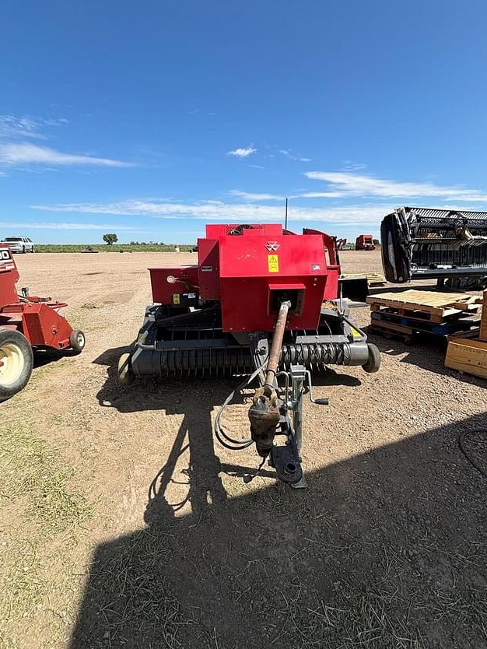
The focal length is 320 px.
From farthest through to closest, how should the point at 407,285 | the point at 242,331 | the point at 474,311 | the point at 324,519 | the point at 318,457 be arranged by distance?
the point at 407,285, the point at 474,311, the point at 242,331, the point at 318,457, the point at 324,519

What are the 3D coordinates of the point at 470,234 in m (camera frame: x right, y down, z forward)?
(5.87, -2.33, 8.19)

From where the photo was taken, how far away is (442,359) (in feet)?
17.7

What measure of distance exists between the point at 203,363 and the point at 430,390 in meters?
3.12

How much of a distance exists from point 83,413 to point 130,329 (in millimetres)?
3856

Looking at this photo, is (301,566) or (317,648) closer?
(317,648)

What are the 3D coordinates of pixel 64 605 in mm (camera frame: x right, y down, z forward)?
(-1061, 1671, 1901)

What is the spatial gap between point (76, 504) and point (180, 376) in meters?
2.41

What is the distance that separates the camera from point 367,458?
3050 mm

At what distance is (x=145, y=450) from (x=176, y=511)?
2.96 ft

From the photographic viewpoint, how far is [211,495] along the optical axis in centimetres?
266

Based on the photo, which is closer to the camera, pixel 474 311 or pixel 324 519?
pixel 324 519

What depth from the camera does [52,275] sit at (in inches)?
699

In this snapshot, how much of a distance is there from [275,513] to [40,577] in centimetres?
162

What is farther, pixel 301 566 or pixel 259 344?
pixel 259 344

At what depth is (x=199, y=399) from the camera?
424cm

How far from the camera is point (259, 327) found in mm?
3693

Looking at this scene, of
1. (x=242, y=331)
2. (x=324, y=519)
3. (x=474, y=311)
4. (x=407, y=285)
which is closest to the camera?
(x=324, y=519)

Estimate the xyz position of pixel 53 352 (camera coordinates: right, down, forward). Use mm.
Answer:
(-3690, 546, 6185)

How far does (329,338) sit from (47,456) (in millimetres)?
3470

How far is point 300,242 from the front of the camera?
11.4ft

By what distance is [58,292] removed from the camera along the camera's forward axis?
12626 mm

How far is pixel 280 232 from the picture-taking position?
5006mm
